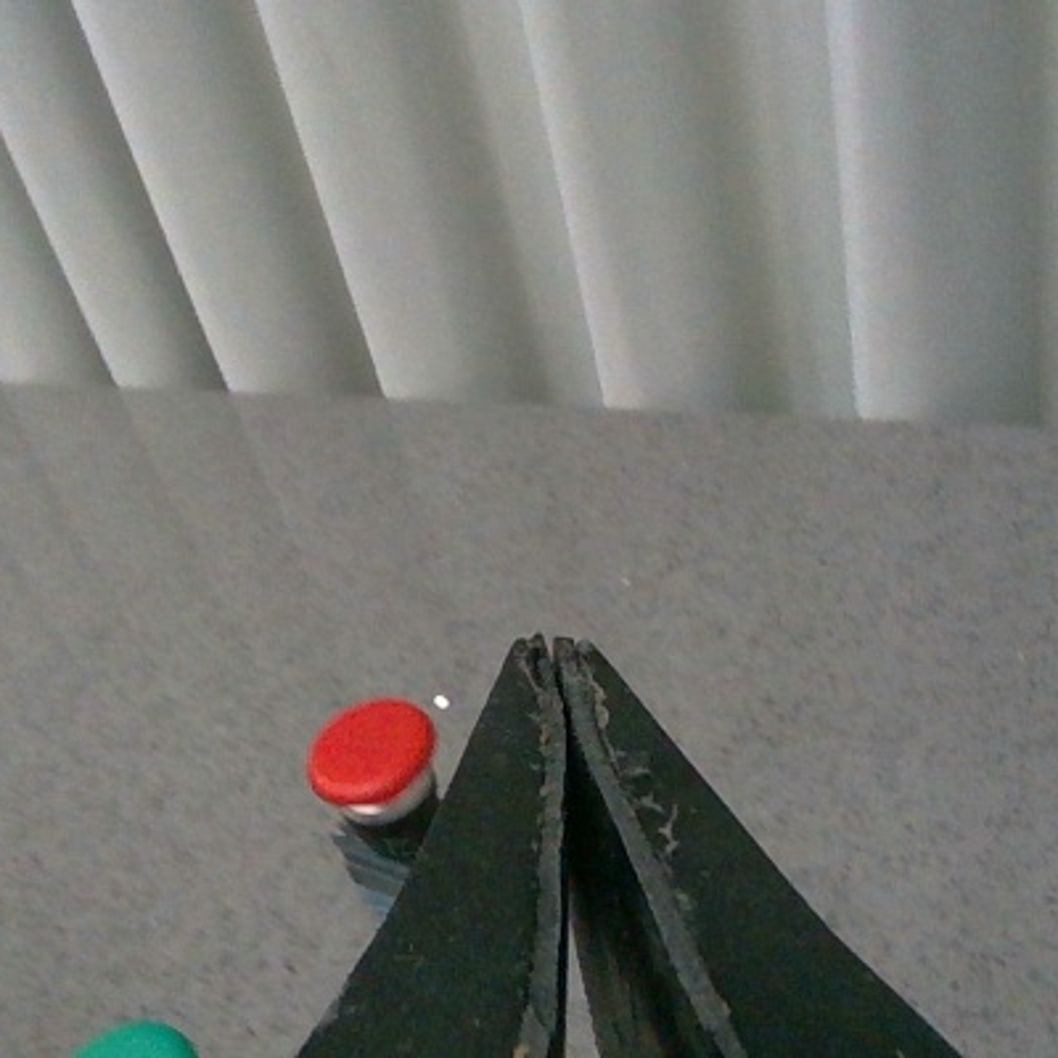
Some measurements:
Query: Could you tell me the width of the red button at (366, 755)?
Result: About 3.7 cm.
